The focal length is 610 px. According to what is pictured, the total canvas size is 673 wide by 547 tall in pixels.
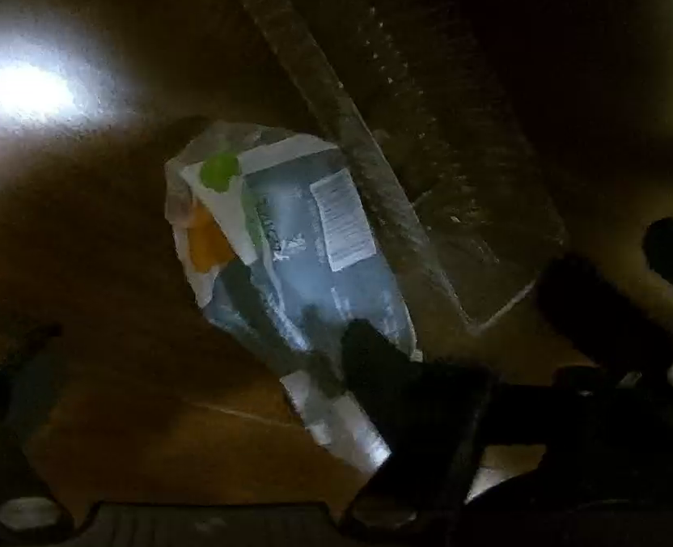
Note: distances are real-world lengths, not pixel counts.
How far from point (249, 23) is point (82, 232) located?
0.08 metres

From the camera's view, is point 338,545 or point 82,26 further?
point 82,26

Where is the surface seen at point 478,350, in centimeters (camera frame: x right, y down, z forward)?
(6.0, 3.3, 25.1)

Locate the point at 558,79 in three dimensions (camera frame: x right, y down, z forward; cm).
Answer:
(9.6, -7.7, 23.5)

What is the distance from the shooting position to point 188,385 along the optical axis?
204 millimetres

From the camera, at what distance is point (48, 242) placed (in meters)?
0.17

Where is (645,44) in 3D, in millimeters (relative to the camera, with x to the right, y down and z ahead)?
(156, -102, 254)

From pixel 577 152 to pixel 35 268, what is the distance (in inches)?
8.68

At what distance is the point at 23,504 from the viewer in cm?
6.0

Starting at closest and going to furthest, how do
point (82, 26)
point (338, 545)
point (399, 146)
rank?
point (338, 545) → point (82, 26) → point (399, 146)

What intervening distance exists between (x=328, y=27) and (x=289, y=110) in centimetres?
3.1

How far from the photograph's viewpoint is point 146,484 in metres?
0.21

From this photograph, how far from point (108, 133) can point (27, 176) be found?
28mm

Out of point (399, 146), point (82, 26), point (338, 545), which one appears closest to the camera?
point (338, 545)

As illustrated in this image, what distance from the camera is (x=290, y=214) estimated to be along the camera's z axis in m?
0.16

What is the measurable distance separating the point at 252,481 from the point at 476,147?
15.2 centimetres

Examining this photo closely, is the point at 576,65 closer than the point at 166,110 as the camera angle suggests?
No

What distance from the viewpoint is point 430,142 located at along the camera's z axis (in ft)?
0.69

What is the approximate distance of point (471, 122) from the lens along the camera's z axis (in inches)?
8.51

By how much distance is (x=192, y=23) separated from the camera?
0.556 ft

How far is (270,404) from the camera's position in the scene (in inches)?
8.66

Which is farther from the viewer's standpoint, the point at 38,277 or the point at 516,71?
the point at 516,71

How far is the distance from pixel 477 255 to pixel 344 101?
7.8cm
